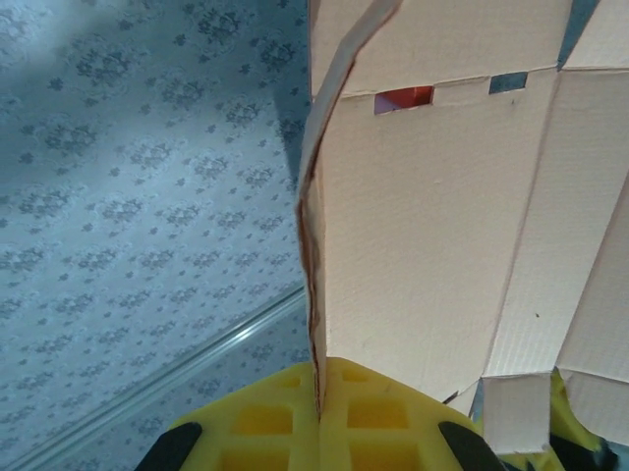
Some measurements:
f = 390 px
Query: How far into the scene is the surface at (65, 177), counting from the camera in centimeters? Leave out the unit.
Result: 43.1
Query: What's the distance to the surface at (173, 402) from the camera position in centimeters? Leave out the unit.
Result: 78.6
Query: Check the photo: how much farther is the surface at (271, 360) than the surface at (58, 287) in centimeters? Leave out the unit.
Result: 30.1
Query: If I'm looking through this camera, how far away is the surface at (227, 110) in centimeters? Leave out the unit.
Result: 49.4
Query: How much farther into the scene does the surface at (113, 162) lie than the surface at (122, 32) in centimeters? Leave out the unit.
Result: 8.1
